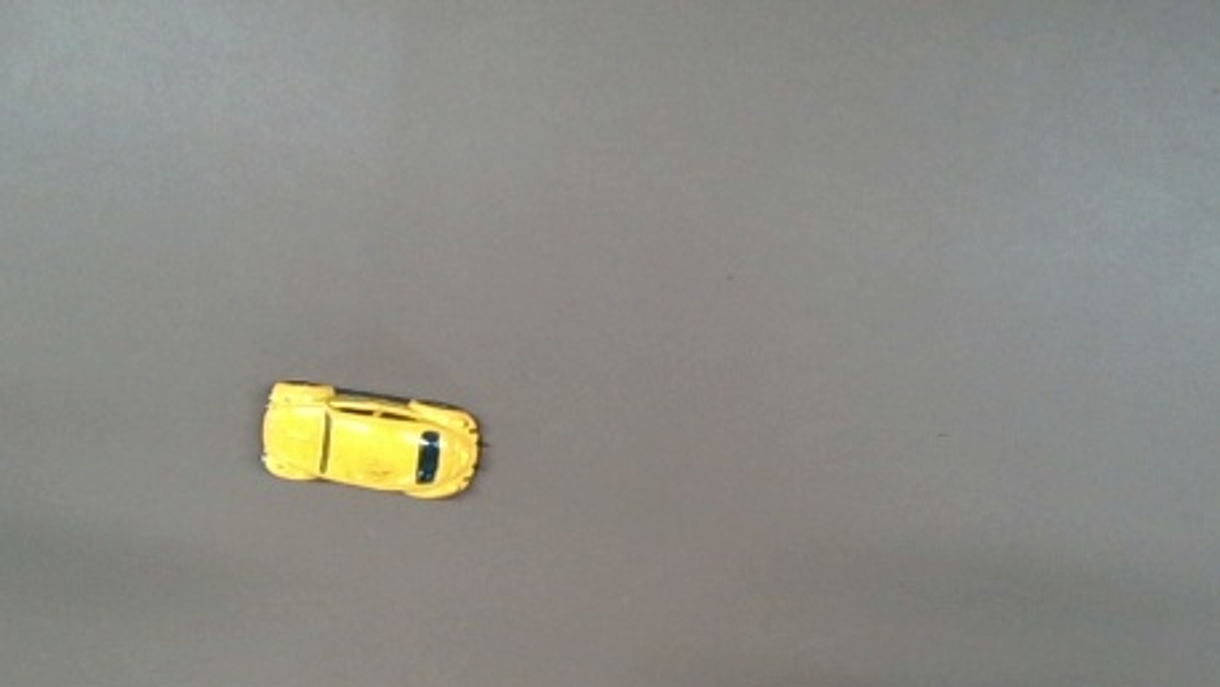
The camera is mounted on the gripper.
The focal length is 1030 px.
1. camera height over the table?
around 51.1 cm
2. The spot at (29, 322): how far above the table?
around 0.0 cm
